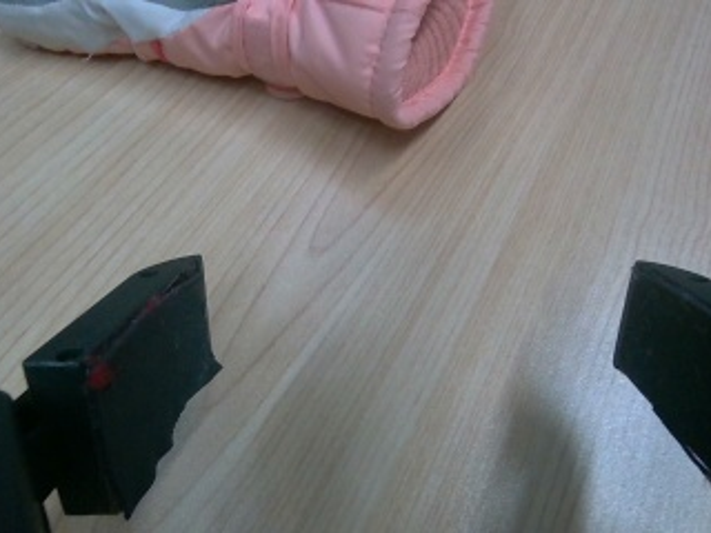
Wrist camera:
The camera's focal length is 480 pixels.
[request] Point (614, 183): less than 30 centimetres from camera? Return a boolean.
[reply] True
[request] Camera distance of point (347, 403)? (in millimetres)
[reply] 117 millimetres
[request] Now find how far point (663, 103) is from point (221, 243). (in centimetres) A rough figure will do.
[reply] 16 centimetres
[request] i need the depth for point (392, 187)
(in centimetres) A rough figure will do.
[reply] 15 centimetres
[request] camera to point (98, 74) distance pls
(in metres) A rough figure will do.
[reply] 0.19 metres
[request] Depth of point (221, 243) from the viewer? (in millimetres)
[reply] 144 millimetres
